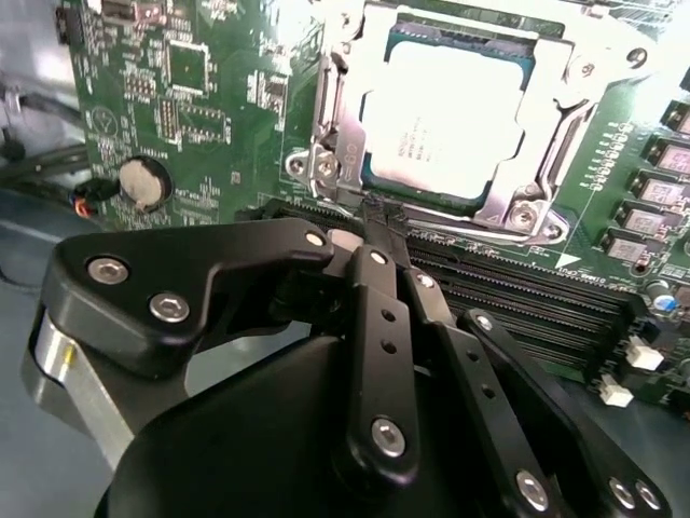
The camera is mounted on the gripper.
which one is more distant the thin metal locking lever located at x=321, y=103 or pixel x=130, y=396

The thin metal locking lever located at x=321, y=103

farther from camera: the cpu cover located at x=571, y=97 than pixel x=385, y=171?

No

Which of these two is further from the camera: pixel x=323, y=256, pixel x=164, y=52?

Pixel x=164, y=52

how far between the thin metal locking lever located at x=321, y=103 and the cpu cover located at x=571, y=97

Approx. 3.0 inches

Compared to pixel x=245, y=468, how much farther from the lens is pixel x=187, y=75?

Approx. 3.8 inches

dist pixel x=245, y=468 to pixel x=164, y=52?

Approx. 5.9 inches

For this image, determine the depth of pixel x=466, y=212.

Approx. 5.8 inches

